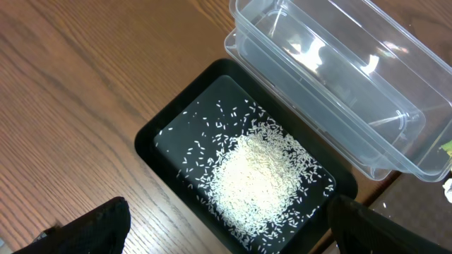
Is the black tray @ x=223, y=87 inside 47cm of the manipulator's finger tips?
Yes
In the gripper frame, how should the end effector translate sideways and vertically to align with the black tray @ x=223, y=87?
Left 0.7cm; down 2.9cm
